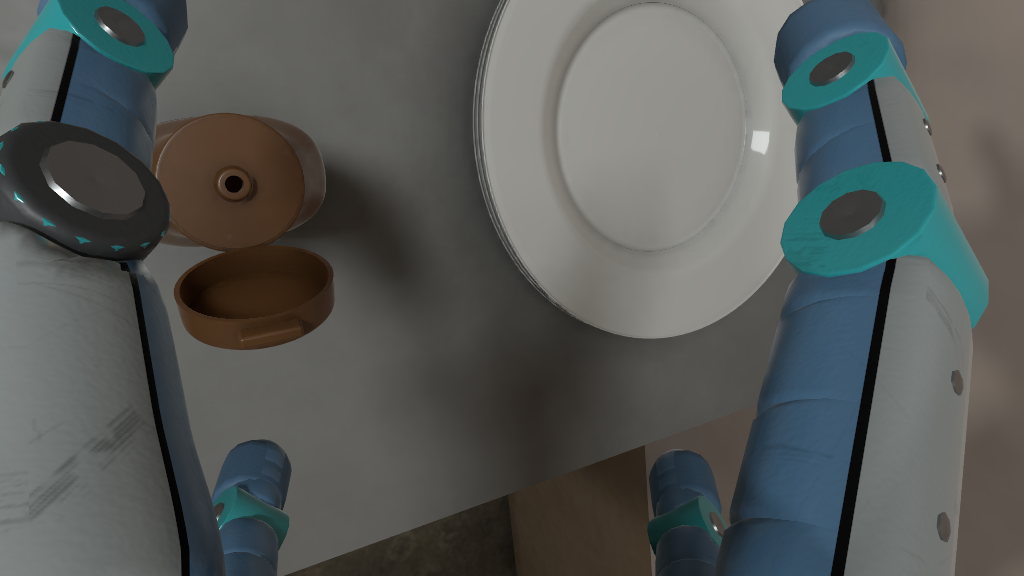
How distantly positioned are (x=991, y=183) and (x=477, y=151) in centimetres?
39.6

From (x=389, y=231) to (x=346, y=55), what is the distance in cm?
9.7

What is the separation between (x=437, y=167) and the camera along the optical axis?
37.0 centimetres

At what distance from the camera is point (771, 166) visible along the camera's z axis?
0.45 metres

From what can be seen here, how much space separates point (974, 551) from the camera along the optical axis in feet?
1.75

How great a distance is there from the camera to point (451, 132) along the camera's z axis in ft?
1.22

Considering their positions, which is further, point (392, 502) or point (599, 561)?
point (599, 561)

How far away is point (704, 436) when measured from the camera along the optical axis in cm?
82.4

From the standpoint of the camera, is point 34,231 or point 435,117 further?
point 435,117

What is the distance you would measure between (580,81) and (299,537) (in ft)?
1.04

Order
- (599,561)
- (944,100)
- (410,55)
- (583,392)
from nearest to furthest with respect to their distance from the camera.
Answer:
1. (410,55)
2. (583,392)
3. (944,100)
4. (599,561)

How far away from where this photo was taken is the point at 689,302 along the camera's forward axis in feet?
1.40

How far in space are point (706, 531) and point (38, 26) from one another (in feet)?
0.45

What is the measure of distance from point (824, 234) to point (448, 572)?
1.59m

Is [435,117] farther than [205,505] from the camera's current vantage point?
Yes

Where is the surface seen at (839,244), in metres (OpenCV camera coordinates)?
(0.032, -0.004, 0.061)

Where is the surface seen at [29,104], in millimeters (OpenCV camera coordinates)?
(-46, -18, 61)

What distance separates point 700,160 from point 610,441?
21.0cm

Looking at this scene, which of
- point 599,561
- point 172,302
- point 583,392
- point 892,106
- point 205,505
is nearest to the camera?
point 205,505

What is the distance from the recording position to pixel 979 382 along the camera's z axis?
0.51m

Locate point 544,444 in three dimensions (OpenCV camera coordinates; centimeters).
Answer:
(2.3, 10.8, 43.6)

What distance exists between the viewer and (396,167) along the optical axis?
359 mm

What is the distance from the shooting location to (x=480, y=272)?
0.39 meters
